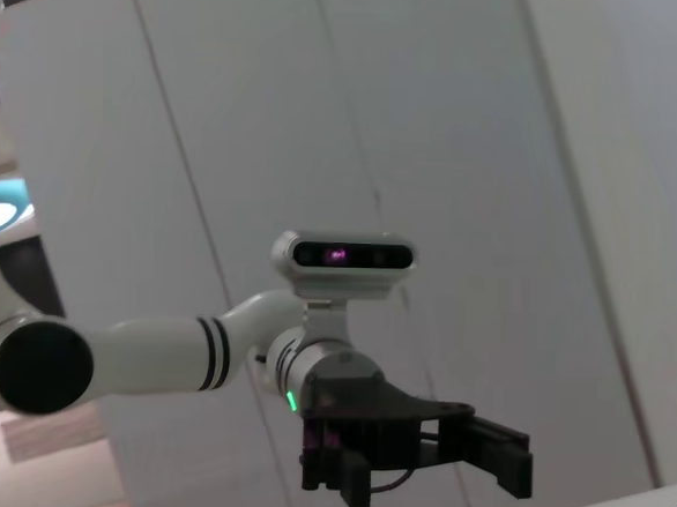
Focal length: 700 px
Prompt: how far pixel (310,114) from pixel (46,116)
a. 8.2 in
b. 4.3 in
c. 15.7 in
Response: c. 15.7 in

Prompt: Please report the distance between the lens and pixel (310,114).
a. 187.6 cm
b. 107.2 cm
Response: b. 107.2 cm

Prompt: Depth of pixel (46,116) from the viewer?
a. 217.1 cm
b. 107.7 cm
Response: b. 107.7 cm

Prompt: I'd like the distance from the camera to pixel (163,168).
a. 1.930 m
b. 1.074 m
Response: b. 1.074 m

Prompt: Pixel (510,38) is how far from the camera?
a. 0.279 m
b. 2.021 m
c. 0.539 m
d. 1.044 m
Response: d. 1.044 m

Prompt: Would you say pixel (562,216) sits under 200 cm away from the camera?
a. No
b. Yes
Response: b. Yes

